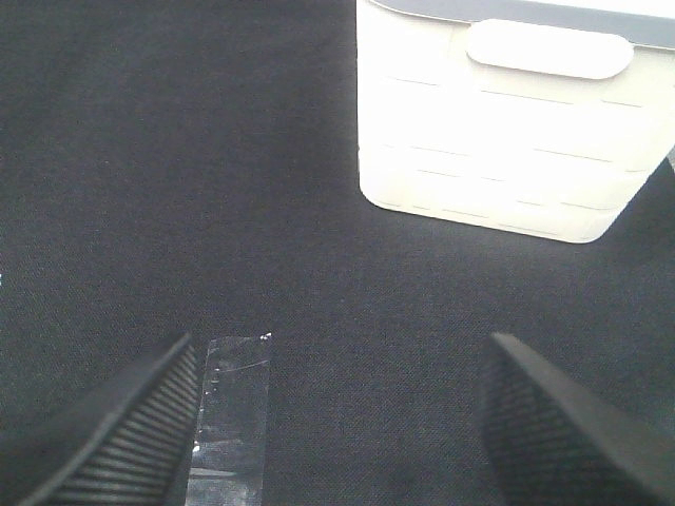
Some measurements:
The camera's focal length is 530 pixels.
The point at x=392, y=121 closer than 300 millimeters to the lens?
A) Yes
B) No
B)

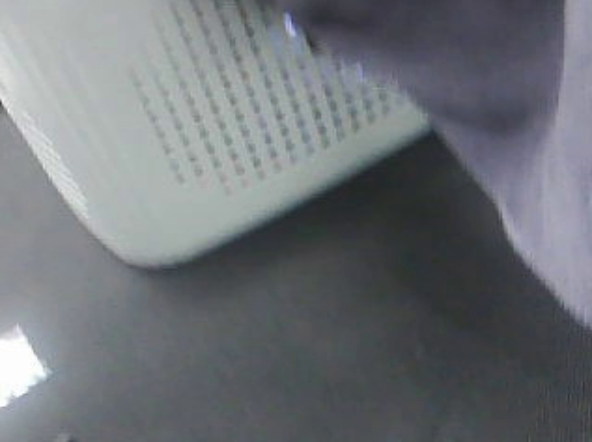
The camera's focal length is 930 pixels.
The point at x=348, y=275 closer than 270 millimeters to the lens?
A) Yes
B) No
B)

